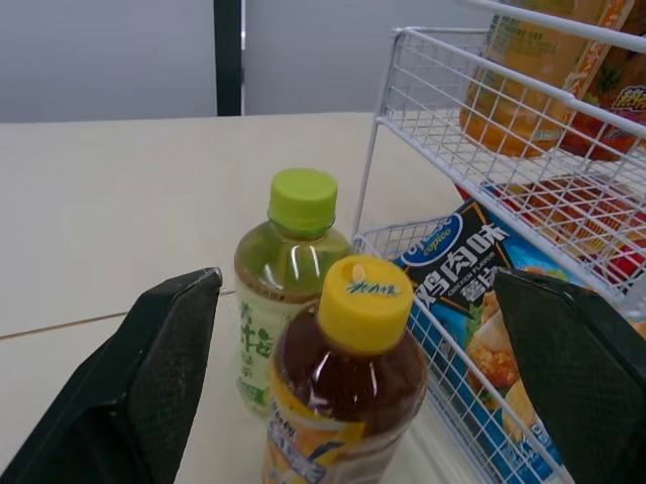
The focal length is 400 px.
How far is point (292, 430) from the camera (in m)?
0.14
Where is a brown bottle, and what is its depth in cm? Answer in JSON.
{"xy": [350, 375], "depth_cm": 13.0}
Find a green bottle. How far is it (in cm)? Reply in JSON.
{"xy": [286, 256], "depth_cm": 17.7}
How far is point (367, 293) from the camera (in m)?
0.12
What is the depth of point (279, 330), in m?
0.19
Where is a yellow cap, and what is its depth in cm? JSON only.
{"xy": [366, 297], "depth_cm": 12.2}
